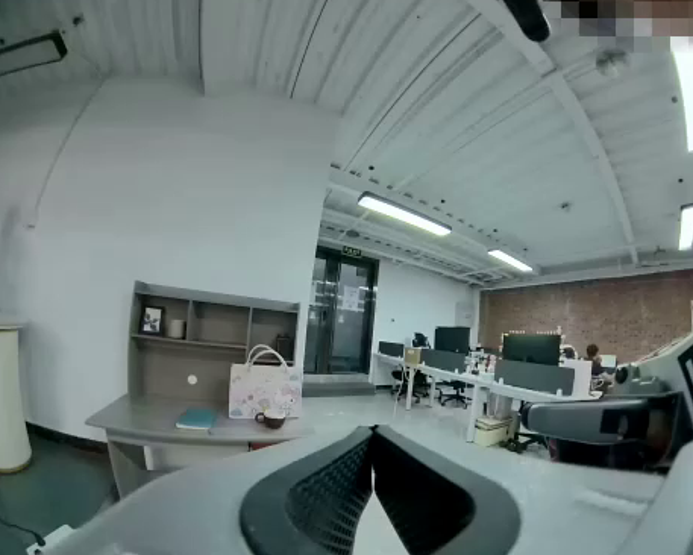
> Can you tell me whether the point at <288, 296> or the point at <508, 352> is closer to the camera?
point at <288, 296>
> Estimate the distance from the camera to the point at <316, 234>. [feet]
4.9
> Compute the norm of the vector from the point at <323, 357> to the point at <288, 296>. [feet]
9.5
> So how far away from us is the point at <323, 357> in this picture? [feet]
12.9
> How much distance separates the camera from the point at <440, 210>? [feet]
9.6
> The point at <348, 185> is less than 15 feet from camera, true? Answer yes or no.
yes
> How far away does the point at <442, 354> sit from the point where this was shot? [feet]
8.7
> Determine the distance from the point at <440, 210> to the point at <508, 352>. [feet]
6.6
